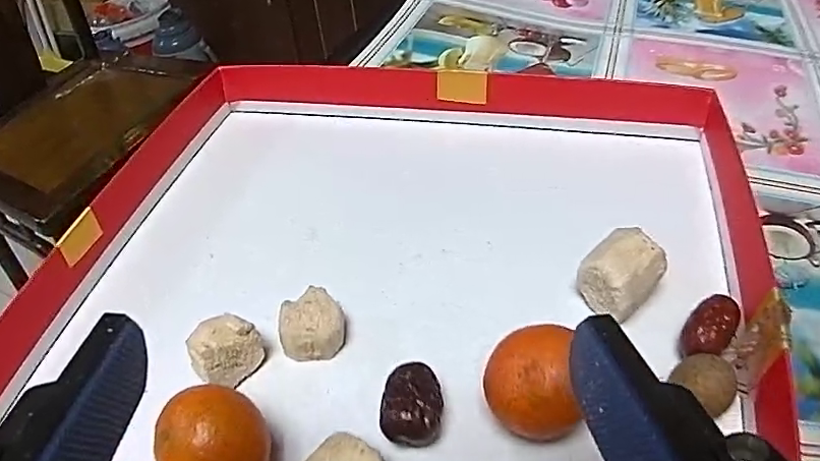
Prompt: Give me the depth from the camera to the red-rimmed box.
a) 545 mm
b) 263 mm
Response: b)

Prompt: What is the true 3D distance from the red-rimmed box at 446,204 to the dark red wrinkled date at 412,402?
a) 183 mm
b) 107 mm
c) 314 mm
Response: b)

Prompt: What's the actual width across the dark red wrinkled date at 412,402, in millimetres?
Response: 18 mm

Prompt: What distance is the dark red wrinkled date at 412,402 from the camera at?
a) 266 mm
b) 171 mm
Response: b)

